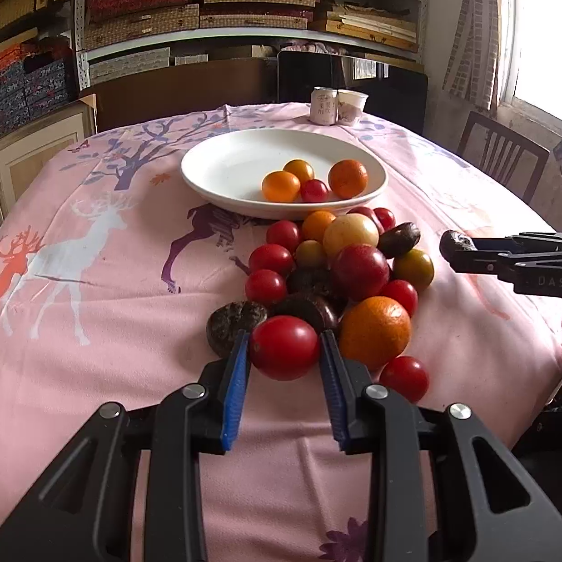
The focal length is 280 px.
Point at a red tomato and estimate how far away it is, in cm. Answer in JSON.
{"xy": [284, 345], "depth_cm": 10.5}
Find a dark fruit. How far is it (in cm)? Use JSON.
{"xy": [236, 316], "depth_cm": 16.7}
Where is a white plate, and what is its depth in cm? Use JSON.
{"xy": [226, 167], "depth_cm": 35.7}
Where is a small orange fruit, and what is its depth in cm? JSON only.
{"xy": [375, 333], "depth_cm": 14.4}
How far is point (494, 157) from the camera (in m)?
0.749
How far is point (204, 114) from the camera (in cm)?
60.2
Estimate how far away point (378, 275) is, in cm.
16.7
